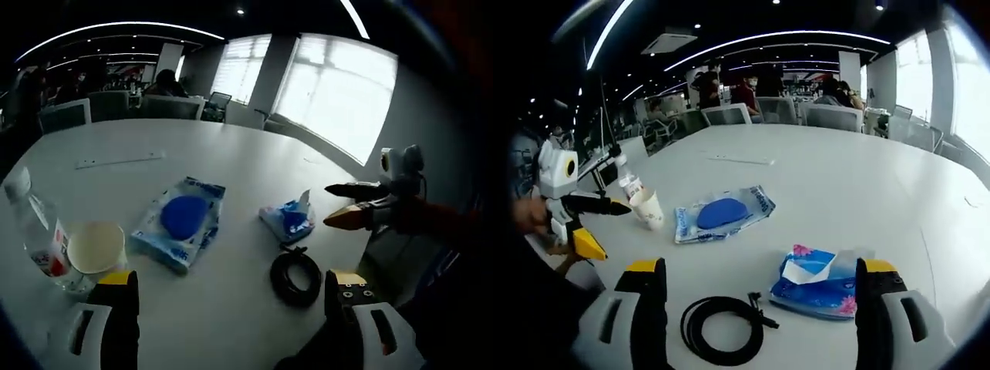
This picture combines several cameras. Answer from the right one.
- Tell me the distance between the camera and the packet at (721, 213). Round it. Use a full sentence.
- Judging by eye, the packet at (721, 213) is 36 cm from the camera.
- Depth to the point at (719, 143), please. Round it. Answer in a sentence.
- The distance between the camera and the point at (719, 143) comes out to 87 cm.
- Work out how far the packet at (721, 213) is from the point at (871, 88). Round it. Use a full sentence.
- Going straight from the packet at (721, 213) to the point at (871, 88) covers 553 cm.
- Calculate the distance from the point at (639, 115) to the point at (805, 122). Round it. Use a full sentence.
- A straight line from the point at (639, 115) to the point at (805, 122) would be 516 cm long.
